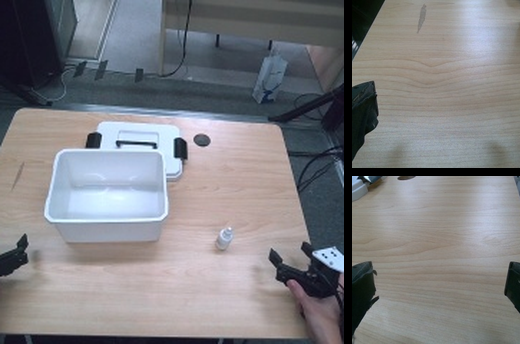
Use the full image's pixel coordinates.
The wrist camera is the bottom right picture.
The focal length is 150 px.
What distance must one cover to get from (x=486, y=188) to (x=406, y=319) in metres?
0.278

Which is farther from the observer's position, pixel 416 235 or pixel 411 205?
pixel 411 205

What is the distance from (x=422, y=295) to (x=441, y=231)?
99 mm

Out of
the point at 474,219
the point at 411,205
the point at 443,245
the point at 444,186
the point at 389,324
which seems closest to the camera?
the point at 389,324

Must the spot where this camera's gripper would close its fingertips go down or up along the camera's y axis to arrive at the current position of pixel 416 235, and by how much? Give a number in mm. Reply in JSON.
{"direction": "up", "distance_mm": 40}

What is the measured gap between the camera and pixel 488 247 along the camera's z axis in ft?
0.579

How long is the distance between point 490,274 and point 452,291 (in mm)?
42

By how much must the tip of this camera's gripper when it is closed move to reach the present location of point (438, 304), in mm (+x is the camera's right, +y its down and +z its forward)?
(0, 32, 18)

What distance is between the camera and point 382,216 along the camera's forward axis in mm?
250

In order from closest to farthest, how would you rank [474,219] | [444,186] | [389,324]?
[389,324], [474,219], [444,186]

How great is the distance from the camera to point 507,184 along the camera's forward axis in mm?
296

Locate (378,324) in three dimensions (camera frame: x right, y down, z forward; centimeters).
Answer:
(-4.7, 5.3, 12.1)

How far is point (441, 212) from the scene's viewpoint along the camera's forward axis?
0.791 ft

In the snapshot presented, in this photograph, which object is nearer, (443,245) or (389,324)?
(389,324)

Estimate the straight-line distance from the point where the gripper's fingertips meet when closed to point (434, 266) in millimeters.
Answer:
49

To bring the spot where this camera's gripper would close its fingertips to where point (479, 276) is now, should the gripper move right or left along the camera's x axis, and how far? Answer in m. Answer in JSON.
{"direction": "right", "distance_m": 0.039}

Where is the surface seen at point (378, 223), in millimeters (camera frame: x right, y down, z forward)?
(-91, -58, 235)

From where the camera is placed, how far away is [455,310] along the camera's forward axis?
12.5 centimetres

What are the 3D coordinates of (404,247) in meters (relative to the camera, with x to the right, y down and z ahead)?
(-0.040, -0.016, 0.188)

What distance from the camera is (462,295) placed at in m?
0.135

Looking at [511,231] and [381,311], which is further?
[511,231]

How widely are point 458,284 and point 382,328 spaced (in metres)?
0.076

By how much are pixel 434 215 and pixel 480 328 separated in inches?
6.91

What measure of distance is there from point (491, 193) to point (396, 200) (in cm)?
17.7

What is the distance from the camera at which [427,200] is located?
10.86 inches

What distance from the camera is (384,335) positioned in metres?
0.115

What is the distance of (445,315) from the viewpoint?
0.403 ft
